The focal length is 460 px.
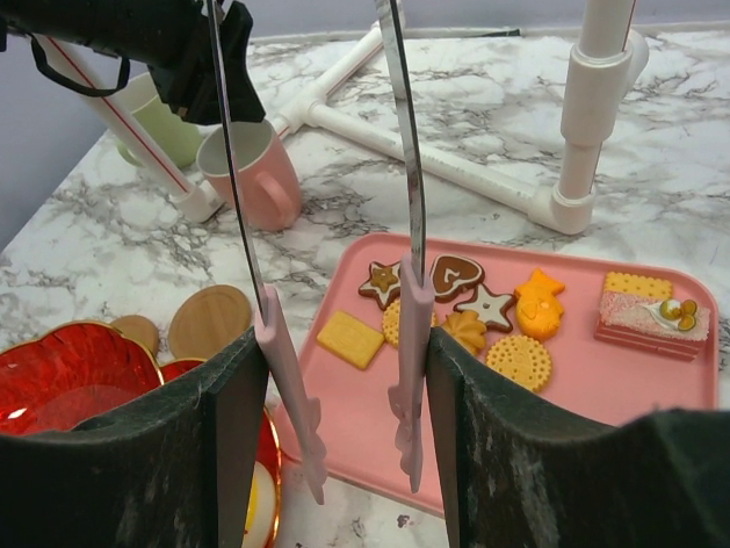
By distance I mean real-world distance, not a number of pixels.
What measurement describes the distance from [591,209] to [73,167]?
775mm

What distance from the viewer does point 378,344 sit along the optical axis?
0.39m

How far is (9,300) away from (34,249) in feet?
0.27

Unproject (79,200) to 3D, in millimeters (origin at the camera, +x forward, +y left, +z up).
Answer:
(654, 412, 106)

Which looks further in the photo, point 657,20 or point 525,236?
point 657,20

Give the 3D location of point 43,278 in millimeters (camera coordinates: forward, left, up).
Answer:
(582, 414, -5)

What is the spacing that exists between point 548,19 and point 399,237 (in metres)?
0.38

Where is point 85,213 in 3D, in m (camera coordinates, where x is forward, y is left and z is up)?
(0.632, 0.390, 0.085)

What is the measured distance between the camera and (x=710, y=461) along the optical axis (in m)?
0.03

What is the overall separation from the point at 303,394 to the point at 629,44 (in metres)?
0.27

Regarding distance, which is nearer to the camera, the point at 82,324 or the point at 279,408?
the point at 82,324

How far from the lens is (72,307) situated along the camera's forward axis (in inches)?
21.13

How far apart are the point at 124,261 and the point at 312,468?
467 mm

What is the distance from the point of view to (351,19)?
0.69 metres

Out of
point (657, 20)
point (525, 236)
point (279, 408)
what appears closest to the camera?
point (279, 408)

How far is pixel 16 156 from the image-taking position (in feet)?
2.21

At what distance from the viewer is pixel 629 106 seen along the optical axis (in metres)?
0.46

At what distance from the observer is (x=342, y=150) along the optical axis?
1.806 ft

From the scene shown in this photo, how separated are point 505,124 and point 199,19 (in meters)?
0.33

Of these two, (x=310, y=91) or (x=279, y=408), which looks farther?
(x=310, y=91)

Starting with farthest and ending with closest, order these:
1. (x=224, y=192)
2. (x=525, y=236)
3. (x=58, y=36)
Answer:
(x=224, y=192) > (x=525, y=236) > (x=58, y=36)

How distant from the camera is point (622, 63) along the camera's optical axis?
25.7cm

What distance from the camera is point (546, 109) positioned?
1.620ft
